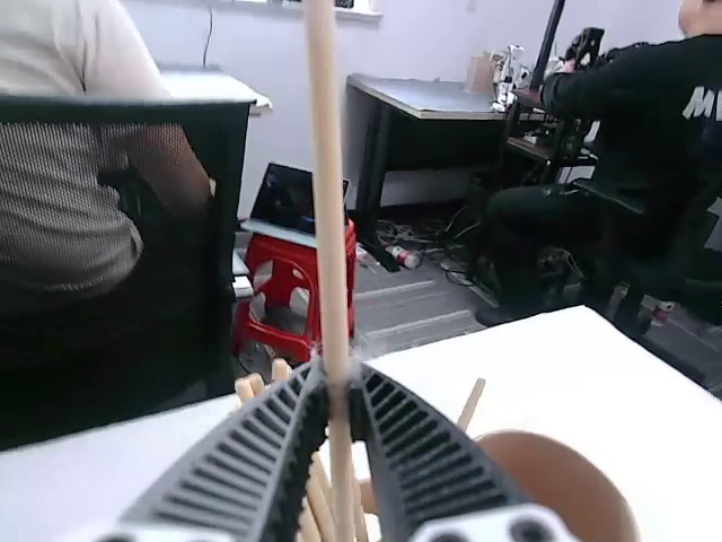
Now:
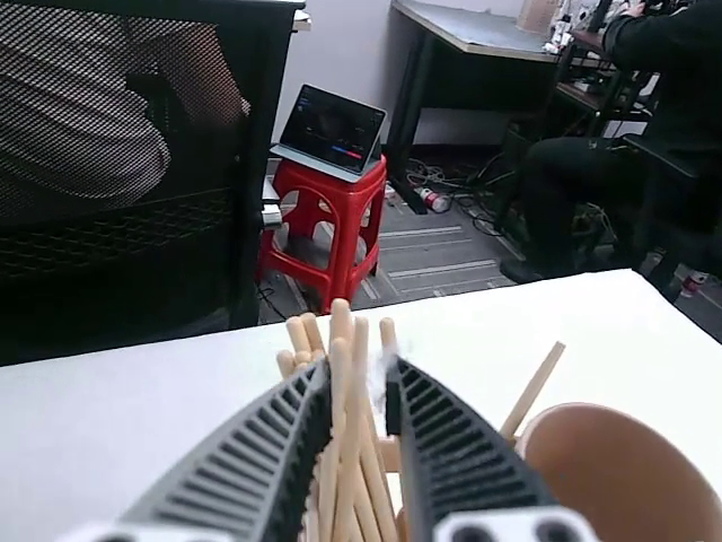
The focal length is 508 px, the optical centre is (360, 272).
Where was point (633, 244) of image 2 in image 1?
[595, 280]
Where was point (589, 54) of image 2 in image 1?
[534, 109]
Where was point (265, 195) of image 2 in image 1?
[235, 268]
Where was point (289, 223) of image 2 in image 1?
[265, 293]
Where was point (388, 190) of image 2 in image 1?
[360, 252]
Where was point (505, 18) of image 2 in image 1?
[454, 84]
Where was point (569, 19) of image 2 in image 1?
[510, 80]
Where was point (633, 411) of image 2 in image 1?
[596, 438]
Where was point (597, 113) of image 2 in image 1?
[547, 162]
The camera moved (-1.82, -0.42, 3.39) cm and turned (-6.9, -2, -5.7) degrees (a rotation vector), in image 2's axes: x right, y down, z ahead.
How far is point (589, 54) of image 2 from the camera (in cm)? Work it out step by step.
In image 1: (534, 109)
Lens distortion: small
Without the rotation = (534, 109) rotated by (6.9, 2, 5.7) degrees = (582, 56)
Shift in x = 582 - 589 = -7 px, too small to triangulate
Estimated depth ≈ 182.7 cm
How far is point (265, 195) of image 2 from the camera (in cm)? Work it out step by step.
In image 1: (235, 268)
Lens distortion: small
Without the rotation = (235, 268) rotated by (6.9, 2, 5.7) degrees = (257, 195)
Shift in x = 257 - 265 = -8 px, too small to triangulate
Estimated depth ≈ 77.3 cm
